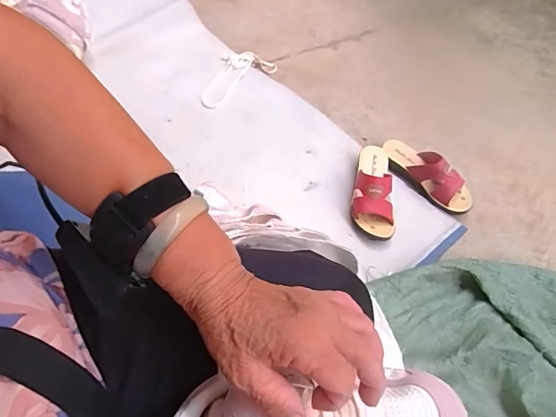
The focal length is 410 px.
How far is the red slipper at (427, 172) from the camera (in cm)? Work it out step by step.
Edge pixels: (392, 139), (468, 211)
Real size parallel to the image plane ≈ 23.0 cm
Size in the image = √((468 − 392)² + (211 − 139)²) = 105 px
Depth = focal length × real size / size in the image = 410 × 23.0 / 105 = 89.8 cm
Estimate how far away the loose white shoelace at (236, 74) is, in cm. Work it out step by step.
Edge pixels: (203, 106), (273, 63)
Real size parallel to the image plane ≈ 21.8 cm
Size in the image = √((273 − 203)² + (106 − 63)²) = 82 px
Depth = focal length × real size / size in the image = 410 × 21.8 / 82 = 109.0 cm
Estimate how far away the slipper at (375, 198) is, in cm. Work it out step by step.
Edge pixels: (369, 145), (374, 238)
Real size parallel to the image plane ≈ 19.5 cm
Size in the image = √((374 − 369)² + (238 − 145)²) = 93 px
Depth = focal length × real size / size in the image = 410 × 19.5 / 93 = 86.0 cm
